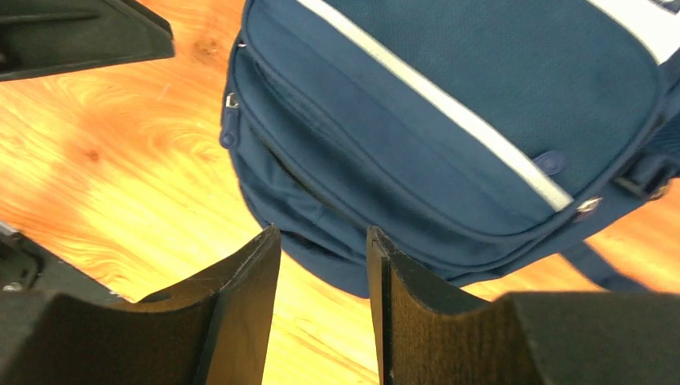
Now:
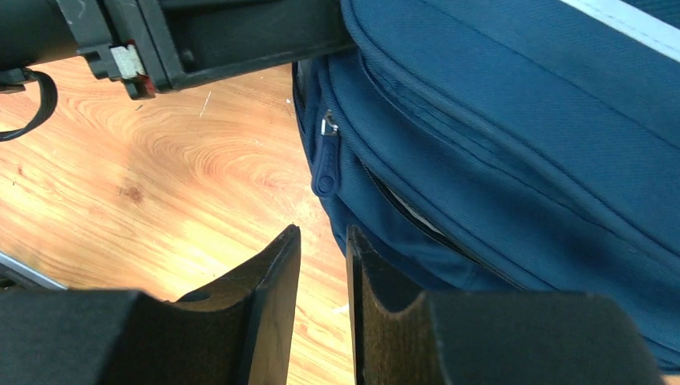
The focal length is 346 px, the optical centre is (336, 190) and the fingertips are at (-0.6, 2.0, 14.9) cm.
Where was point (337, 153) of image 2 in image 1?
[238, 121]
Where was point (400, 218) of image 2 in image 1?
[278, 171]
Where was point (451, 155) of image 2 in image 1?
[305, 128]
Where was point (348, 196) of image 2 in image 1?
[244, 152]
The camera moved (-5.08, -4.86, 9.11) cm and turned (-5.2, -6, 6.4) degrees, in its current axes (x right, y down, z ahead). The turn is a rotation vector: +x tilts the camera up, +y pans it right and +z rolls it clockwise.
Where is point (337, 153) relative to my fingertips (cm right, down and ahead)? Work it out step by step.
Match in image 1: (238, 121)
Lens distortion: small
With the camera's turn undone = (238, 121) rotated by (5.2, 6, -6.4) degrees = (266, 99)
Parallax in x = 266 - 337 = -71 px
Pixels from centre = 266 - 336 = -70 px
Depth = (focal length × move right - pixels from centre × move ahead) / parallax = (346 × (-5.08) - (-70) × 9.11) / (-71) = (-1757.68 - (-637.7)) / (-71) = -1119.98 / (-71) = 15.8 cm
Right of the camera = (x - centre x) × depth / focal length = (337 - 336) × 15.8 / 346 = 0.0 cm
Down from the camera = (y - centre y) × depth / focal length = (153 - 190) × 15.8 / 346 = -1.7 cm
From the fingertips = (right, down, depth) - fingertips = (0.0, -1.7, 15.8) - (-0.6, 2.0, 14.9) = (0.6, -3.7, 0.9) cm
Between the fingers? no
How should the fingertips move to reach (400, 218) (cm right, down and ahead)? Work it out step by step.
Match in image 1: (278, 171)
Lens distortion: small
With the camera's turn undone = (278, 171) rotated by (5.2, 6, -6.4) degrees = (311, 144)
Parallax in x = 311 - 400 = -89 px
Pixels from centre = 311 - 336 = -25 px
Depth = (focal length × move right - pixels from centre × move ahead) / parallax = (346 × (-5.08) - (-25) × 9.11) / (-89) = (-1757.68 - (-227.75)) / (-89) = -1529.93 / (-89) = 17.2 cm
Right of the camera = (x - centre x) × depth / focal length = (400 - 336) × 17.2 / 346 = 3.2 cm
Down from the camera = (y - centre y) × depth / focal length = (218 - 190) × 17.2 / 346 = 1.4 cm
From the fingertips = (right, down, depth) - fingertips = (3.2, 1.4, 17.2) - (-0.6, 2.0, 14.9) = (3.8, -0.6, 2.3) cm
Between the fingers? no
